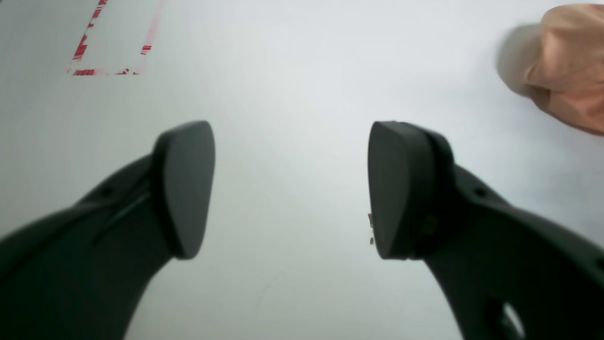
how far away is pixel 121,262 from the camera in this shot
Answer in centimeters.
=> 7.3 cm
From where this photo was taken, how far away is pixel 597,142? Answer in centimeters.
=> 26.5 cm
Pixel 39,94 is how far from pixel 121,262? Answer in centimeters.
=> 36.5 cm
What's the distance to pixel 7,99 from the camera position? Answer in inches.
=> 13.0 in
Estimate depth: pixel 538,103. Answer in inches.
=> 11.3 in
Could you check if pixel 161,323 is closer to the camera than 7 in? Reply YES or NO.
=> NO
